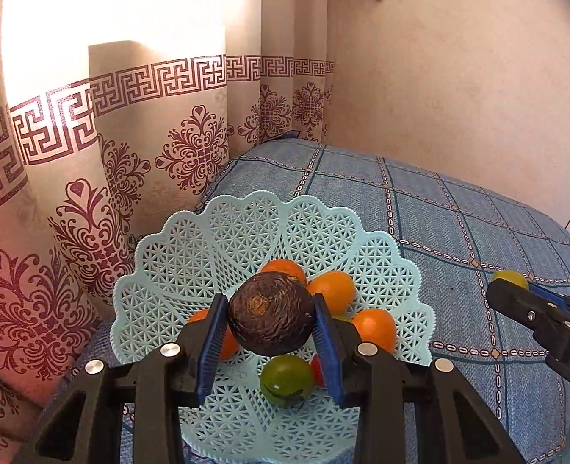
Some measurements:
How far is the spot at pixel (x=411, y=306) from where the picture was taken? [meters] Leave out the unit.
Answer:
0.169
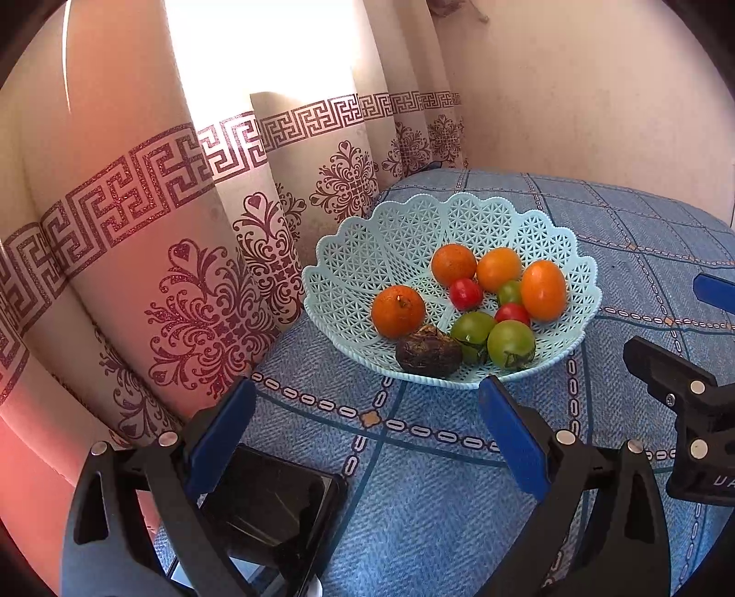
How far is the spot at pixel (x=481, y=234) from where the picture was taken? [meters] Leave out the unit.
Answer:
0.256
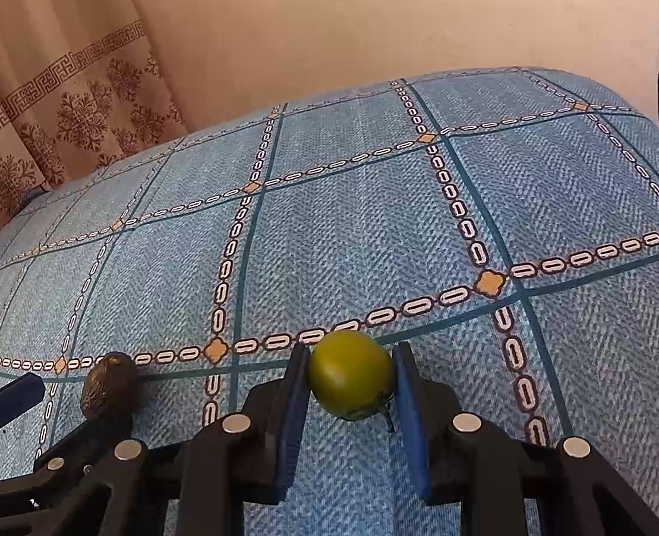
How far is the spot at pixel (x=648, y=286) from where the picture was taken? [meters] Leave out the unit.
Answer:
0.114
